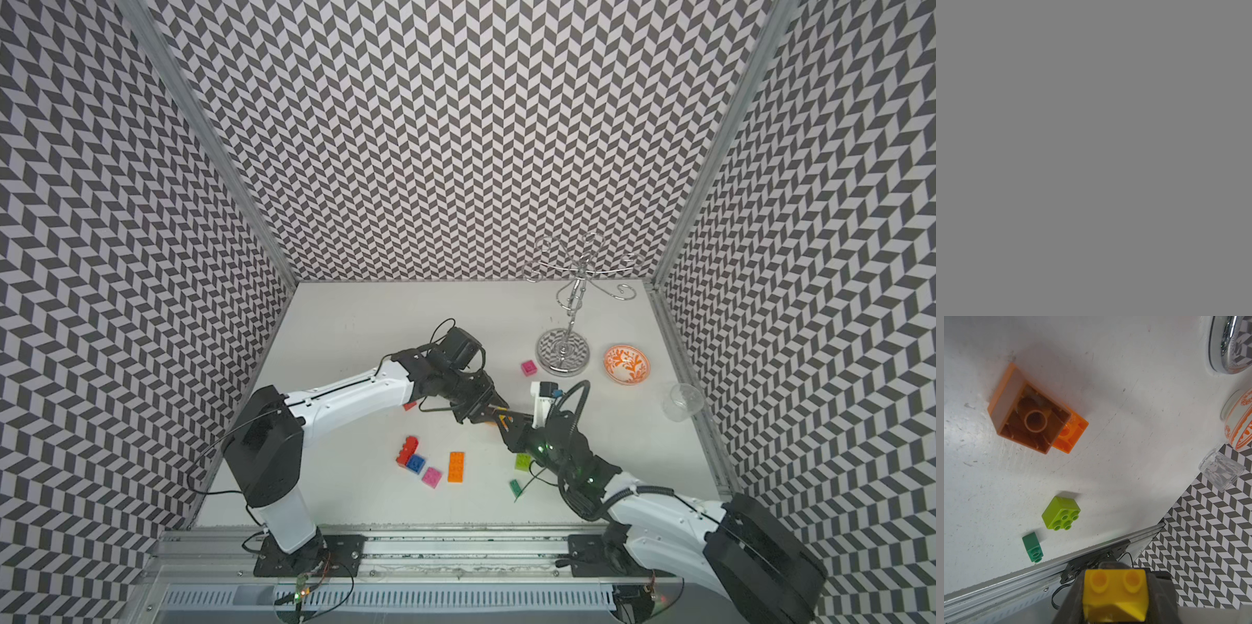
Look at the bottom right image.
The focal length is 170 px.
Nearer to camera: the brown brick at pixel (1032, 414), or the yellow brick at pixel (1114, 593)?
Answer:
The yellow brick is in front.
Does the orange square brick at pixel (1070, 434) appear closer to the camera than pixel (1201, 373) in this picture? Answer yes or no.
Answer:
Yes
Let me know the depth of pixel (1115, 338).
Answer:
Pixel (1115, 338) sits about 13.8 centimetres away.
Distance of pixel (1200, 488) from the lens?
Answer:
Close to 58.9 centimetres.
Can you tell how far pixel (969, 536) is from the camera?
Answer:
17.2 centimetres, roughly.
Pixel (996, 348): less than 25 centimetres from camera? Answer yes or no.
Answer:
Yes
